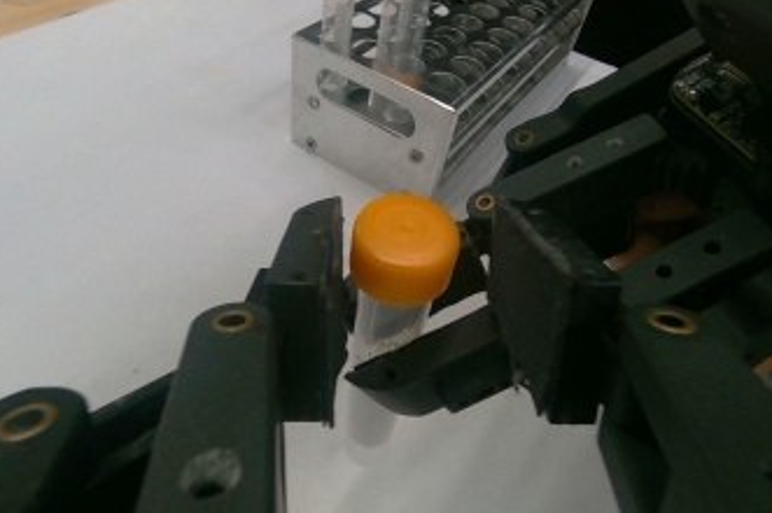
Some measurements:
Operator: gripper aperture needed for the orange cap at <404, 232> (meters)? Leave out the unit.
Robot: 0.020
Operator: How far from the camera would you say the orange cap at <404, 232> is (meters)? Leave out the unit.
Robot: 0.098
